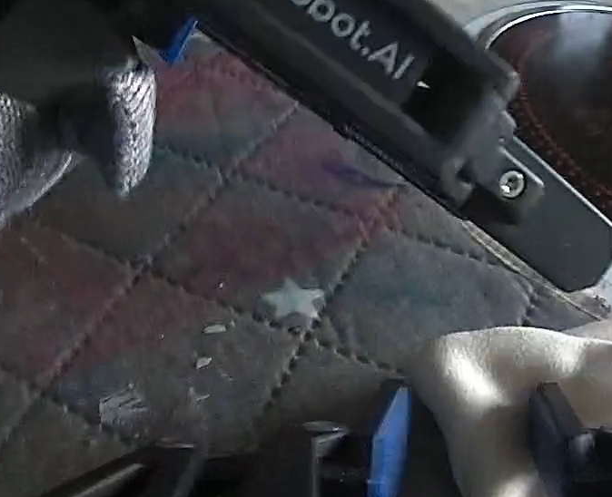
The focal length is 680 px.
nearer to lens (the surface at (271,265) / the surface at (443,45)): surface at (443,45)
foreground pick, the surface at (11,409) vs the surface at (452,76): surface at (452,76)
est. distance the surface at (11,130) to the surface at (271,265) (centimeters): 10.0
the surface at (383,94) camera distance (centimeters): 10.1
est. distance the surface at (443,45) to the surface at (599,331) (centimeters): 11.7
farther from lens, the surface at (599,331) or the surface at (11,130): surface at (599,331)
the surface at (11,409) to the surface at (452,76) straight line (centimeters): 14.5
